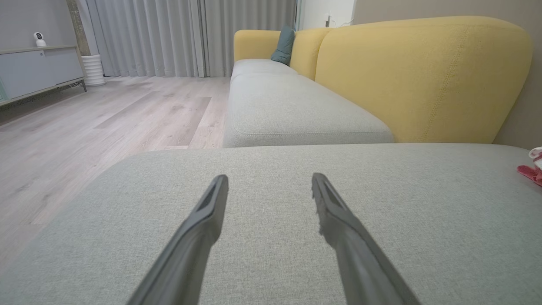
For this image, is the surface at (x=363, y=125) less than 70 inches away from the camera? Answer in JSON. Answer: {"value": true}
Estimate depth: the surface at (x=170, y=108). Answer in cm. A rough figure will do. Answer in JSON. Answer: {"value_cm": 195}
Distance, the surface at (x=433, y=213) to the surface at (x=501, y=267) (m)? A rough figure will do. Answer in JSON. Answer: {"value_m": 0.09}
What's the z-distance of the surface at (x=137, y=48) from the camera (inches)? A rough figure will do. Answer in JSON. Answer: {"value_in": 128}
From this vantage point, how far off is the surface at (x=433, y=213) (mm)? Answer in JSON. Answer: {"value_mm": 279}
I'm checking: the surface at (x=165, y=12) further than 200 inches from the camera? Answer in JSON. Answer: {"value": false}
